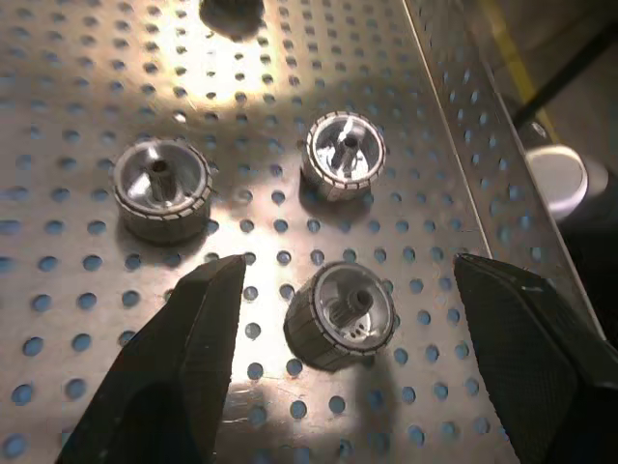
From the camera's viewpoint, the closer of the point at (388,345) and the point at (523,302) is the point at (523,302).
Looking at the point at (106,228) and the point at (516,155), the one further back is the point at (516,155).
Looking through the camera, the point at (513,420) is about 74 mm away.
